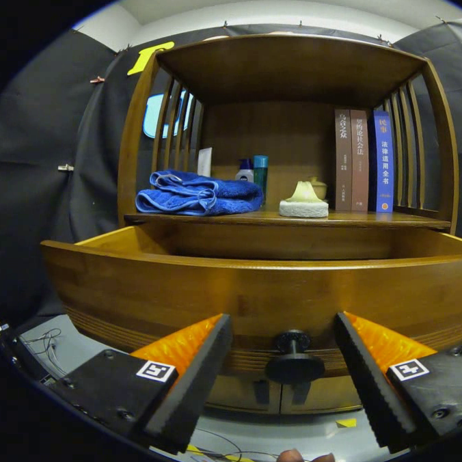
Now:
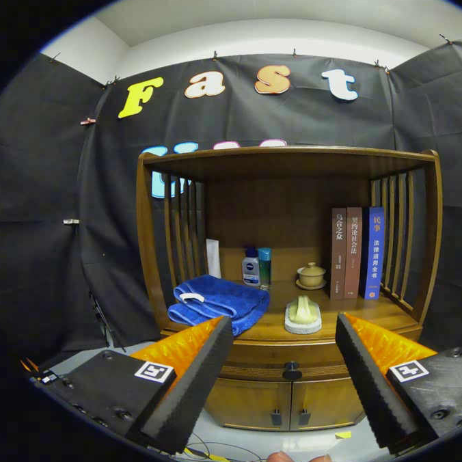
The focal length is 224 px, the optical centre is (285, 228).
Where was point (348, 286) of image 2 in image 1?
[356, 193]
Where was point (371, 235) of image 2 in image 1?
[378, 136]
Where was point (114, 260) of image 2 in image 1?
[103, 208]
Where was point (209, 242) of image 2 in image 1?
[201, 152]
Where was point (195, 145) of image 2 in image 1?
hidden
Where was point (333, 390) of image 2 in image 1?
hidden
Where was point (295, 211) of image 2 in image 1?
[296, 129]
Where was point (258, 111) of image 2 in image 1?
hidden
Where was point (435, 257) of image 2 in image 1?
[451, 133]
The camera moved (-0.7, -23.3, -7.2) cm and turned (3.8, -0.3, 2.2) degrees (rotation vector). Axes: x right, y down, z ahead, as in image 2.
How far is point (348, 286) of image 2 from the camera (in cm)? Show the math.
Same point in image 1: (356, 193)
Lens distortion: too large to triangulate
Depth ≈ 54.6 cm
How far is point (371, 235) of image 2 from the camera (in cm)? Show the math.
Same point in image 1: (378, 136)
Lens distortion: too large to triangulate
Depth ≈ 51.4 cm
